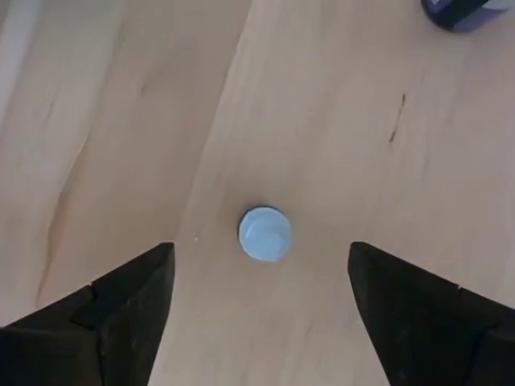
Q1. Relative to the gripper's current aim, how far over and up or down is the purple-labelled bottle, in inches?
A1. right 3.1 / up 3.0

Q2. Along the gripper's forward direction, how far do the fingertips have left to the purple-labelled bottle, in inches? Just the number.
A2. 2.1

